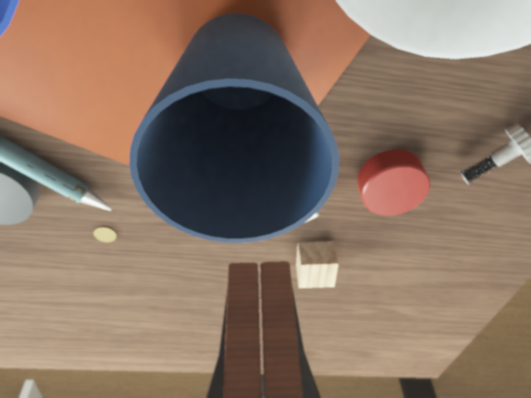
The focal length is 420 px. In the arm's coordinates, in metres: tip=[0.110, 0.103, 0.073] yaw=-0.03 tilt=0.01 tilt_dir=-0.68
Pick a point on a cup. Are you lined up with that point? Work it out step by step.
Cup: at (235, 138)
Where the gripper would land: (251, 53)
Gap right in the image ≈ -0.011 m
Gap up in the image ≈ -0.040 m
Image right, in the arm's axes = (cos(yaw), sin(yaw)) = (cos(-0.03), sin(-0.03)) = (1.000, -0.030)
Image up, in the arm's axes = (-sin(yaw), cos(yaw)) = (0.030, 1.000)
Move = gap right × image right + gap up × image up = -0.011 × (1.000, -0.030) + (-0.040) × (0.030, 1.000) = (-0.012, -0.040) m
Goal = tip + move = (0.110, 0.103) + (-0.012, -0.040) = (0.098, 0.063) m
Distance to move = √((-0.012)² + (-0.040)²) = 0.042 m
Lined up (within 0.02 m)? 0.042 ≥ 0.02, so no
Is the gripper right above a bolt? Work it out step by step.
Bolt: at (502, 153)
Where the gripper would land: (251, 53)
Gap right in the image ≈ 0.172 m
Gap up in the image ≈ -0.071 m
Image right, in the arm's axes = (cos(yaw), sin(yaw)) = (cos(-0.03), sin(-0.03)) = (1.000, -0.030)
Image up, in the arm's axes = (-sin(yaw), cos(yaw)) = (0.030, 1.000)
Move = gap right × image right + gap up × image up = 0.172 × (1.000, -0.030) + (-0.071) × (0.030, 1.000) = (0.170, -0.076) m
Goal = tip + move = (0.110, 0.103) + (0.170, -0.076) = (0.280, 0.027) m
Distance to move = √(0.170² + (-0.076)²) = 0.186 m
Lined up (within 0.02 m)? 0.186 ≥ 0.02, so no
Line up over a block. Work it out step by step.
Block: at (316, 264)
Where the gripper would land: (251, 53)
Gap right in the image ≈ 0.050 m
Gap up in the image ≈ -0.177 m
Image right, in the arm's axes = (cos(yaw), sin(yaw)) = (cos(-0.03), sin(-0.03)) = (1.000, -0.030)
Image up, in the arm's axes = (-sin(yaw), cos(yaw)) = (0.030, 1.000)
Move = gap right × image right + gap up × image up = 0.050 × (1.000, -0.030) + (-0.177) × (0.030, 1.000) = (0.045, -0.178) m
Goal = tip + move = (0.110, 0.103) + (0.045, -0.178) = (0.155, -0.075) m
Distance to move = √(0.045² + (-0.178)²) = 0.184 m
Lined up before the move (within 0.02 m)? 0.184 ≥ 0.02, so no
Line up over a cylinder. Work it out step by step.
Cylinder: at (392, 182)
Where the gripper would land: (251, 53)
Gap right in the image ≈ 0.099 m
Gap up in the image ≈ -0.092 m
Image right, in the arm's axes = (cos(yaw), sin(yaw)) = (cos(-0.03), sin(-0.03)) = (1.000, -0.030)
Image up, in the arm's axes = (-sin(yaw), cos(yaw)) = (0.030, 1.000)
Move = gap right × image right + gap up × image up = 0.099 × (1.000, -0.030) + (-0.092) × (0.030, 1.000) = (0.096, -0.095) m
Goal = tip + move = (0.110, 0.103) + (0.096, -0.095) = (0.206, 0.008) m
Distance to move = √(0.096² + (-0.095)²) = 0.135 m
Lined up before the move (within 0.02 m)? 0.135 ≥ 0.02, so no
